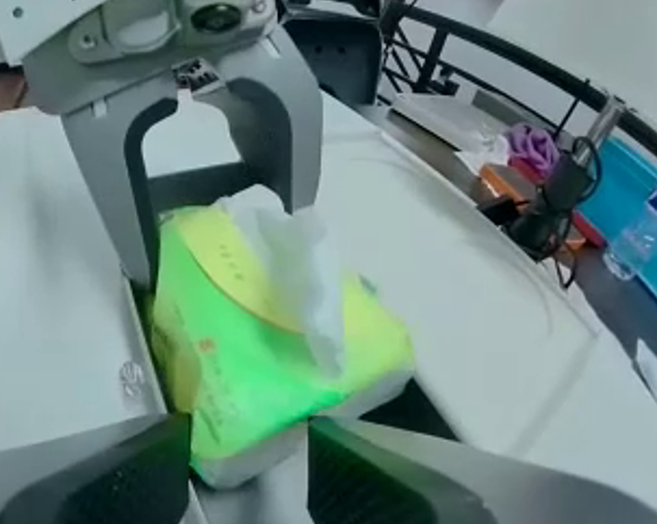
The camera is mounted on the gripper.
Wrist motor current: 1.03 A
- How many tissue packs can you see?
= Just one.
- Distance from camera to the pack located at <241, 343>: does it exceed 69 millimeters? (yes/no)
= Yes
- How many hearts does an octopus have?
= An octopus has three hearts.
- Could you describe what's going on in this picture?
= A bright green and yellow pack of tissues, with a white tissue sticking out of its top, sits between grey gripper jaws over a white surface. Another set of gripper fingers reaches in from the bottom edge. Off to the right there is a clutter of items, including something purple, a blue tray-like object and a black device with a cable.
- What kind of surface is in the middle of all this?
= It's a smooth white surface that looks like a tabletop.
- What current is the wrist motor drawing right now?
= 1.03 A
